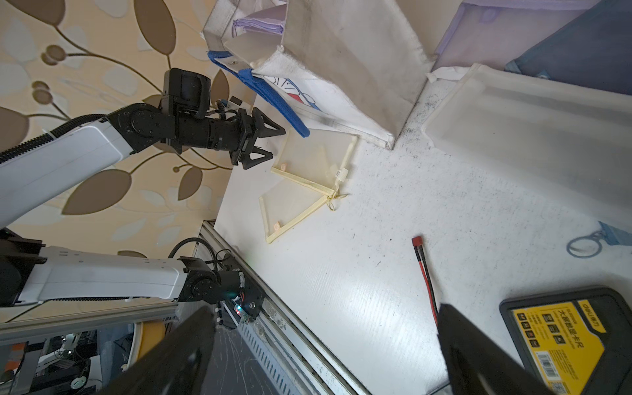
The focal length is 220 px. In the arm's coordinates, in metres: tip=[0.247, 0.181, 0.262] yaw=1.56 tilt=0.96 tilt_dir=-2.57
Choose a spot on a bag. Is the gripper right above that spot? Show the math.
Bag: pixel (339, 73)
Spot straight below the gripper: (445, 284)
Offset right in the picture ~ -0.052 m
Offset up in the picture ~ 0.223 m
Picture right, in the arm's axes = (cos(yaw), sin(yaw)) = (cos(1.56), sin(1.56)) = (0.011, 1.000)
Picture up, in the arm's axes = (-sin(yaw), cos(yaw)) = (-1.000, 0.011)
Move = offset right * picture right + offset up * picture up = -0.052 * (0.011, 1.000) + 0.223 * (-1.000, 0.011) = (-0.224, -0.050) m
New position = tip + move = (0.247, 0.181) + (-0.224, -0.050) = (0.023, 0.131) m
Distance to move = sqrt((-0.224)**2 + (-0.050)**2) = 0.230 m
Lined up (within 0.02 m)? 0.230 >= 0.02, so no
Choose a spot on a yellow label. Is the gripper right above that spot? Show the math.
Yellow label: pixel (567, 349)
Spot straight below the gripper: (445, 284)
Offset right in the picture ~ 0.096 m
Offset up in the picture ~ -0.045 m
Picture right, in the arm's axes = (cos(yaw), sin(yaw)) = (cos(1.56), sin(1.56)) = (0.011, 1.000)
Picture up, in the arm's axes = (-sin(yaw), cos(yaw)) = (-1.000, 0.011)
Move = offset right * picture right + offset up * picture up = 0.096 * (0.011, 1.000) + (-0.045) * (-1.000, 0.011) = (0.046, 0.096) m
New position = tip + move = (0.247, 0.181) + (0.046, 0.096) = (0.293, 0.277) m
Distance to move = sqrt(0.046**2 + 0.096**2) = 0.106 m
Lined up (within 0.02 m)? 0.106 >= 0.02, so no
